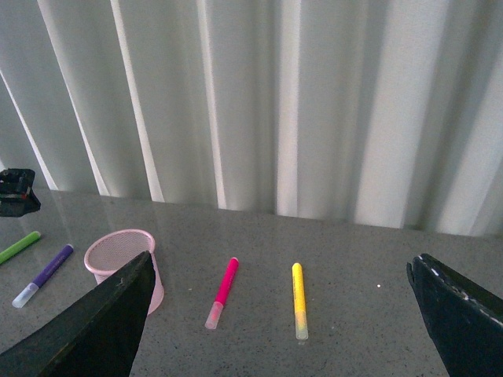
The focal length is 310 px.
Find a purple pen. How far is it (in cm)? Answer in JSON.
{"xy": [18, 302], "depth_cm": 46.9}
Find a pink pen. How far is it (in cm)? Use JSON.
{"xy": [221, 298], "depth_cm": 46.2}
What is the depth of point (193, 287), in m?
0.492
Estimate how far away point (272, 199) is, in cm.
70.5
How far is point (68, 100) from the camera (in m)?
0.676
